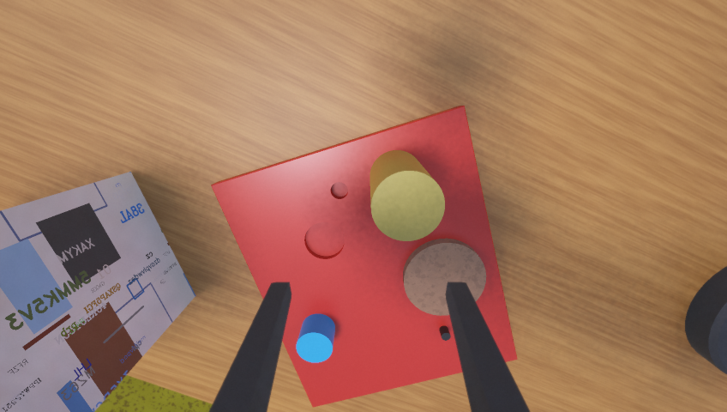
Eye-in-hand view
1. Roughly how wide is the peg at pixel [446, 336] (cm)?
0.6 centimetres
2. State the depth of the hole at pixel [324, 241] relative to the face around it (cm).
0.4 centimetres
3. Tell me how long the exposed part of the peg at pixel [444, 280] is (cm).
0.7 centimetres
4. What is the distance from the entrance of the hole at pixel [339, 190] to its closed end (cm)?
0.6 centimetres
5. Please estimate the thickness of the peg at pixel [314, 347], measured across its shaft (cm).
2.3 centimetres
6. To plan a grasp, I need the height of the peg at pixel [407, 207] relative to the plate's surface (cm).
5.9 centimetres
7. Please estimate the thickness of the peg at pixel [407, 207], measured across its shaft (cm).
3.1 centimetres
